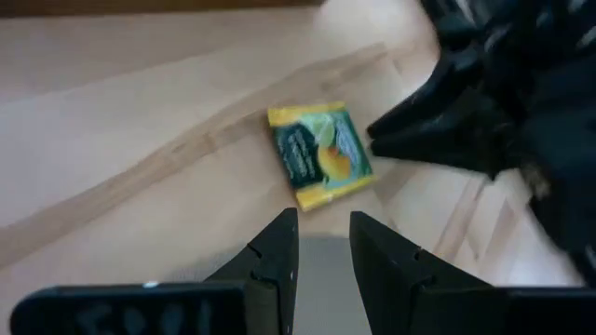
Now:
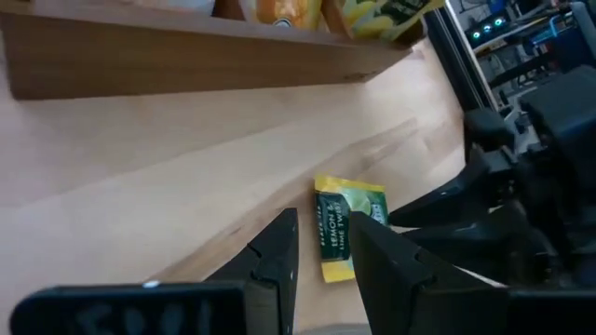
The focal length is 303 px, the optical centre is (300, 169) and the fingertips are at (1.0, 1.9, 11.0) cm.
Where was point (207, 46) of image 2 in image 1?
out of view
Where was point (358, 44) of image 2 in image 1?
out of view
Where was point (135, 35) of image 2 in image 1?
out of view
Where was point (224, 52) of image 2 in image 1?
out of view
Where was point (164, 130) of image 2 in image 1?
[89, 53]
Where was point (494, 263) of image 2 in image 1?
[463, 150]
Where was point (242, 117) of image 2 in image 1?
[178, 41]
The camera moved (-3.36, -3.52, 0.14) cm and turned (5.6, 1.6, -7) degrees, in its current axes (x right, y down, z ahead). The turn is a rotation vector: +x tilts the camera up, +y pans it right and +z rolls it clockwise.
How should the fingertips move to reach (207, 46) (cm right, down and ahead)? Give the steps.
In image 1: out of view, so can't triangulate
Estimated depth ≈ 13.1 cm
Right of the camera = (x - centre x) * depth / focal length = (207 - 300) * 13.1 / 303 = -4.0 cm
Down from the camera = (y - centre y) * depth / focal length = (46 - 169) * 13.1 / 303 = -5.3 cm
From the fingertips = (right, down, depth) - fingertips = (-4.0, -5.3, 13.1) - (1.0, 1.9, 11.0) = (-5.0, -7.2, 2.1) cm
If I closed now, would that point be between the fingertips? no
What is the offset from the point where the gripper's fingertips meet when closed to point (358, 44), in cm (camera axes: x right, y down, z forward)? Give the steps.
In image 1: out of view, so can't triangulate
Estimated depth ≈ 19.8 cm
Right of the camera = (x - centre x) * depth / focal length = (358 - 300) * 19.8 / 303 = 3.8 cm
Down from the camera = (y - centre y) * depth / focal length = (44 - 169) * 19.8 / 303 = -8.2 cm
From the fingertips = (right, down, depth) - fingertips = (3.8, -8.2, 19.8) - (1.0, 1.9, 11.0) = (2.8, -10.1, 8.8) cm
If I closed now, would that point be between the fingertips? no
